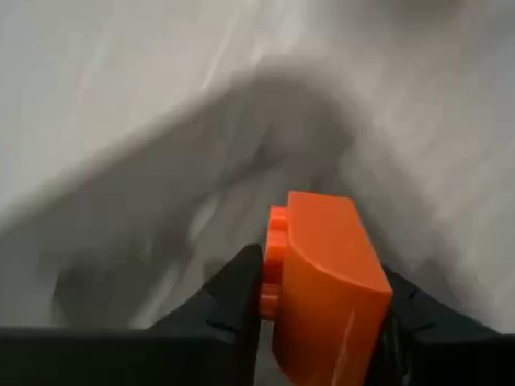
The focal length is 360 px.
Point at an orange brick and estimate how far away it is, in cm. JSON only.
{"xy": [329, 287], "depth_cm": 6.7}
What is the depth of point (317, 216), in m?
0.09
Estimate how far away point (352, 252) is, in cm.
7.6
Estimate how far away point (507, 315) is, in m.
0.20
